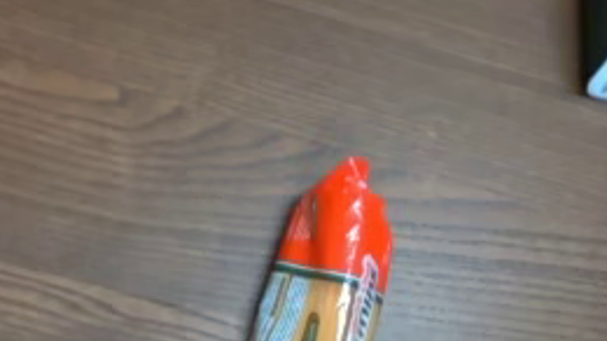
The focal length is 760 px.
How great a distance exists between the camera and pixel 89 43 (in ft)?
1.61

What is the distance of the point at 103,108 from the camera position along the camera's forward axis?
1.568 ft

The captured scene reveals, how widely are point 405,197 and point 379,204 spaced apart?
4.8cm

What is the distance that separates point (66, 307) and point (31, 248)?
40mm

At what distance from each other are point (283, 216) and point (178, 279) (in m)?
0.07

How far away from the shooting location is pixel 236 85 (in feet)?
1.62

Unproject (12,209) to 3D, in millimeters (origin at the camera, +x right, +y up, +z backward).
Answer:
(-169, -23, -451)

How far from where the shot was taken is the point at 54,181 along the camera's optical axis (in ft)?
1.51

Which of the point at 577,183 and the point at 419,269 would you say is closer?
the point at 419,269

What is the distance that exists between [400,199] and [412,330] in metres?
0.08

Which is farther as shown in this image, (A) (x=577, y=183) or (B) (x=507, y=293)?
(A) (x=577, y=183)

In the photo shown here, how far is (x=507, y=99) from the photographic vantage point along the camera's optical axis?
0.52 m

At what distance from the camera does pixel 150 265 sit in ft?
1.48

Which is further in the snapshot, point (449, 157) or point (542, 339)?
point (449, 157)

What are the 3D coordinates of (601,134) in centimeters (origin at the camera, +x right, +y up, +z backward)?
(20.8, 2.5, -52.3)

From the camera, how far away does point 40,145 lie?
46.5 centimetres

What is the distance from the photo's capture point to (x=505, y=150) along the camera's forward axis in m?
0.51

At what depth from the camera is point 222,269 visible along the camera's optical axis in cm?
45.7

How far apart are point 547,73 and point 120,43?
28.8 centimetres

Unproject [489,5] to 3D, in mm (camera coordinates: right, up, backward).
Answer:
(131, 115, -541)

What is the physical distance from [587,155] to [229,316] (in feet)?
0.88
